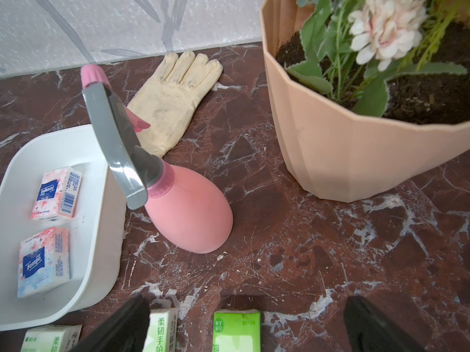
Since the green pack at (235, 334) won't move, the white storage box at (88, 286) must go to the right in the image to meet it.
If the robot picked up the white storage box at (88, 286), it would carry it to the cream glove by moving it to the right in the frame.
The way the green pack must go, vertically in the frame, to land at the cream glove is up.
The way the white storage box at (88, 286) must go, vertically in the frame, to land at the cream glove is up.
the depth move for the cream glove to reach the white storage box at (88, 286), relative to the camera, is closer
